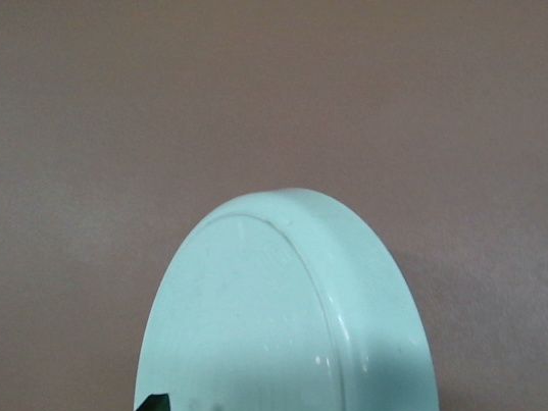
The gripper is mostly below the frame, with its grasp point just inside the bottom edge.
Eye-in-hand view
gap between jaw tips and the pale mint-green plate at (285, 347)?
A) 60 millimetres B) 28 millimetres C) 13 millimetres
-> A
